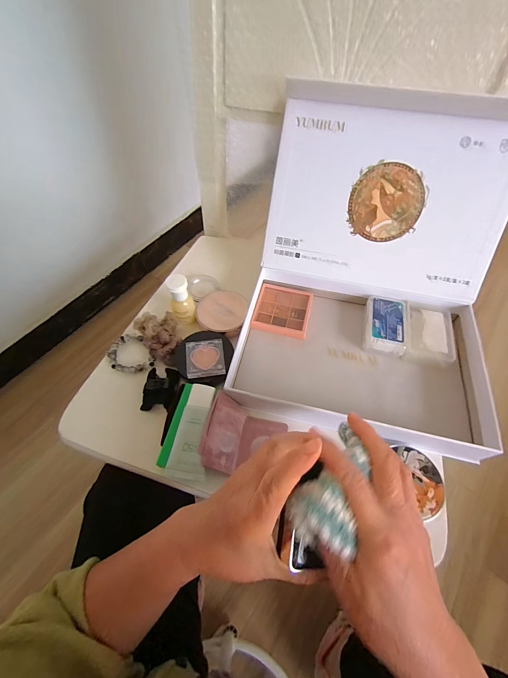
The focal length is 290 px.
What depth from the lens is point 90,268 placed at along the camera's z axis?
834 millimetres

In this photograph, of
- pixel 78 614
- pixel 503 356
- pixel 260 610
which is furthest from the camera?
pixel 503 356

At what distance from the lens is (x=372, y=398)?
36.1cm

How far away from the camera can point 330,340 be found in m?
0.397

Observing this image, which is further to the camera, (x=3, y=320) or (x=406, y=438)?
(x=3, y=320)

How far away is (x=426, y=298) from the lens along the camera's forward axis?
0.398m

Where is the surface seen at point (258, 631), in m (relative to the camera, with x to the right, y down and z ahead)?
(0.008, 0.565, 0.567)

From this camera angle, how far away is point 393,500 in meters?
0.198

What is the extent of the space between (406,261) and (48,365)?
94.6 cm

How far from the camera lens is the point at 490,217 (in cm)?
35.6

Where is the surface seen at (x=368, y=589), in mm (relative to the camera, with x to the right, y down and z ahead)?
(67, 146, 171)

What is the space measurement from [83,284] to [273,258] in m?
0.672

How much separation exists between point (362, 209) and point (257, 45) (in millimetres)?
221

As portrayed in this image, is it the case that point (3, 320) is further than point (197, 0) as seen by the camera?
Yes

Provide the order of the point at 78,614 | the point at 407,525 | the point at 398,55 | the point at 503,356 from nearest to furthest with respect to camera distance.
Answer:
the point at 407,525 < the point at 78,614 < the point at 398,55 < the point at 503,356

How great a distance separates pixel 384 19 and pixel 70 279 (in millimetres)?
820

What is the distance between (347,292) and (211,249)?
0.246 metres

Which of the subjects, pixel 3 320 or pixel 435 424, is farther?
pixel 3 320

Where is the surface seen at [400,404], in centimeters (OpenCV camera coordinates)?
(17.7, 7.9, 35.4)

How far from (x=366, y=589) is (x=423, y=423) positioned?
0.716 ft

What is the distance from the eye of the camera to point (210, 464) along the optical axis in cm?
29.9

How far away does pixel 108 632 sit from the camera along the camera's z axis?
24.1 centimetres

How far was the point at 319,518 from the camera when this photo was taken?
17.8 centimetres
